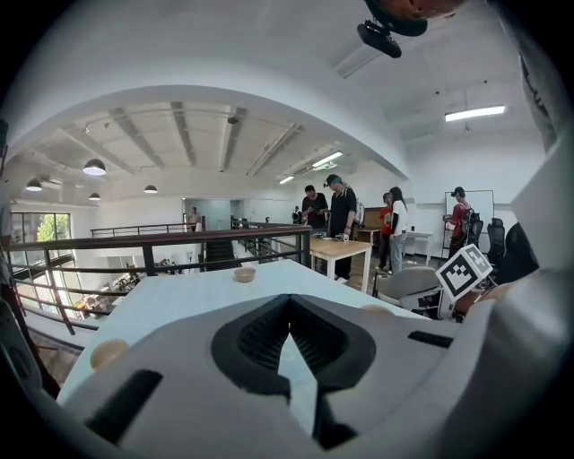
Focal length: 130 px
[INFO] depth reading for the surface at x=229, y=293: 1.8 ft
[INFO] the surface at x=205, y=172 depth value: 15.8 ft
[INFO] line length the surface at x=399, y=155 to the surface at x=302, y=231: 10.2 ft
